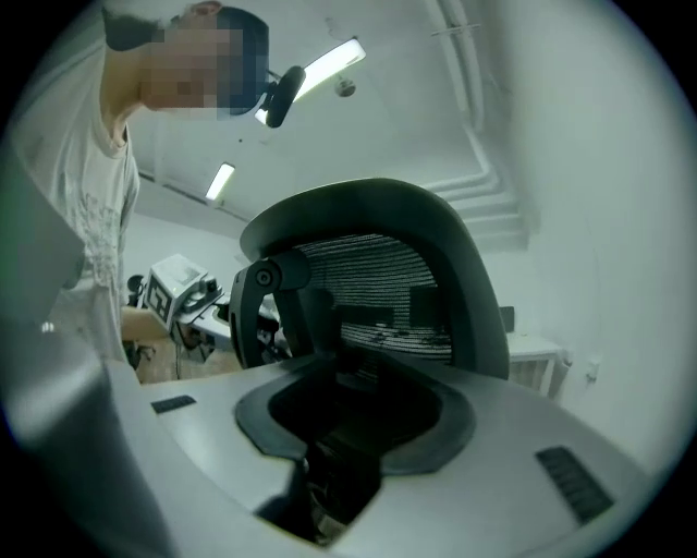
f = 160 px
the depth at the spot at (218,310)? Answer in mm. Around 208mm.
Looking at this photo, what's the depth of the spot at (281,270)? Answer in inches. Around 4.8in.
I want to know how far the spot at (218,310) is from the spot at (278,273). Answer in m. Around 0.175m.
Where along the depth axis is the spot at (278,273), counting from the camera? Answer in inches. Around 4.8in.
